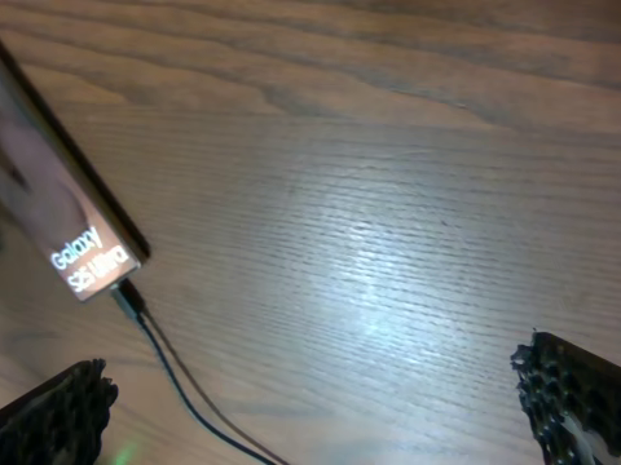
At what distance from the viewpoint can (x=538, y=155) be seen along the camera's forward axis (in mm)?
169

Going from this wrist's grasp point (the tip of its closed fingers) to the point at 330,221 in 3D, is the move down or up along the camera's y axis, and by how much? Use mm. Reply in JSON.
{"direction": "up", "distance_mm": 40}

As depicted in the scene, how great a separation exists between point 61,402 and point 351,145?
14.9 cm

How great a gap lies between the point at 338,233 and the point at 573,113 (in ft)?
0.36

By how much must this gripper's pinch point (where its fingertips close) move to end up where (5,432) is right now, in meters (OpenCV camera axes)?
(-0.047, -0.002, -0.029)

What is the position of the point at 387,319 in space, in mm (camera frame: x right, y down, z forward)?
(40, 46, 221)

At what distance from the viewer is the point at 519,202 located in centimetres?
17.8

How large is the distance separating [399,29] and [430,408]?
19.4cm

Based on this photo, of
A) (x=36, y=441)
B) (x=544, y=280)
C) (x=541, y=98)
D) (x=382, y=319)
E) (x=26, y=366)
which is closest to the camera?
(x=36, y=441)

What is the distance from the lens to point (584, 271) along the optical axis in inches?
7.12

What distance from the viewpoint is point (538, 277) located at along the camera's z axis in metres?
0.19

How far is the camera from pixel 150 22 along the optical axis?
0.651ft

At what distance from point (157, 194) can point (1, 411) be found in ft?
0.58

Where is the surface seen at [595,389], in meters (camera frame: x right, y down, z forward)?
(0.047, 0.026, 0.070)

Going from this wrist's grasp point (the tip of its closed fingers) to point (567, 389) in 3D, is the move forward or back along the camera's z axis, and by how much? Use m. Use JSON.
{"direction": "back", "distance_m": 0.020}

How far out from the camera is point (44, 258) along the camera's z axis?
29.2cm

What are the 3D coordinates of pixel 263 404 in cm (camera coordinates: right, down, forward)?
(-3.1, 11.4, 27.7)

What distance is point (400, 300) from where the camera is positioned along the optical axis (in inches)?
8.43

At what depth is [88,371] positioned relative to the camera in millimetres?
92

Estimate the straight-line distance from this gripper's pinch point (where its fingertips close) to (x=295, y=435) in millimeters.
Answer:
210

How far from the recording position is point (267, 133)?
0.662 feet

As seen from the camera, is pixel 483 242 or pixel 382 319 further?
pixel 382 319

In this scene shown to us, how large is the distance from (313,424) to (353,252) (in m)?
0.13

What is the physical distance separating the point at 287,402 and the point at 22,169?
22.1 cm

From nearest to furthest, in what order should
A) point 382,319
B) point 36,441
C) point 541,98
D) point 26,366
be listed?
point 36,441 < point 541,98 < point 382,319 < point 26,366

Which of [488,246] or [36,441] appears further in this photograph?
[488,246]
